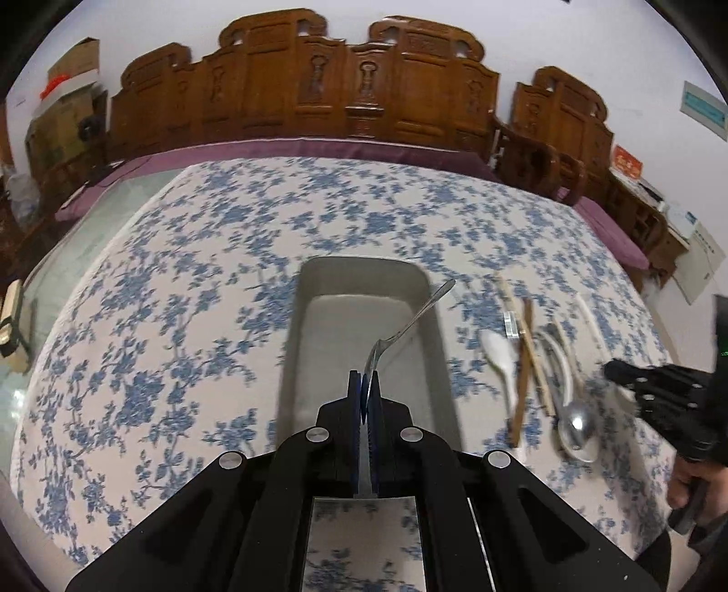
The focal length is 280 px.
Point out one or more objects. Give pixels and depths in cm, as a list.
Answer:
- white spoon [498, 351]: 26.0 cm
- metal spoon [410, 324]: 27.8 cm
- floral cloth [182, 273]: 30.7 cm
- grey tray [291, 337]: 22.0 cm

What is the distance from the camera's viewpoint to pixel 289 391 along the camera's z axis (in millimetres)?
205

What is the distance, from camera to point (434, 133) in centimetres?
103.3

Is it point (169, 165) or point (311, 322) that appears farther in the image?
point (169, 165)

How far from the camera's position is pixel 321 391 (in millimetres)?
230

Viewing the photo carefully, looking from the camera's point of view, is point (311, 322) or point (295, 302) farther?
point (311, 322)

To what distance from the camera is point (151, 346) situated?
0.236 m

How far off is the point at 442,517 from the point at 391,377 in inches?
7.77

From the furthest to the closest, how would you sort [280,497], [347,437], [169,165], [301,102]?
[301,102], [169,165], [347,437], [280,497]

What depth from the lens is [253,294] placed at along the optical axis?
295mm

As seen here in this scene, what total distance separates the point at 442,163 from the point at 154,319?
1045mm

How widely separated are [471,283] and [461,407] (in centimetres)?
17.1

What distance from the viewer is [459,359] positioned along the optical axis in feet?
0.871

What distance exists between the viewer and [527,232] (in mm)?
454

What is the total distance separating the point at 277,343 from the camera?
0.259m

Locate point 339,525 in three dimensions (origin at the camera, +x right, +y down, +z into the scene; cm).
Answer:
(-1.8, 15.9, 16.1)

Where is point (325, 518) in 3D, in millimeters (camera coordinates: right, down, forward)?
(-28, 154, 164)

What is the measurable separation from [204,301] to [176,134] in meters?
1.359
